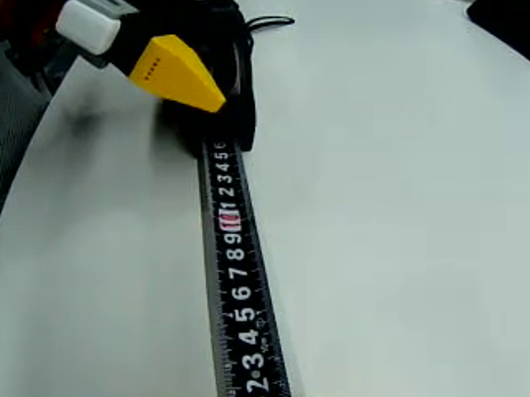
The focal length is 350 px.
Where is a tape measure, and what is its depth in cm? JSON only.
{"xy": [247, 348], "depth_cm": 12.5}
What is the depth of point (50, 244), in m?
0.177
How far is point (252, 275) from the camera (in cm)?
14.4
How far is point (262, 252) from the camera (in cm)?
15.5
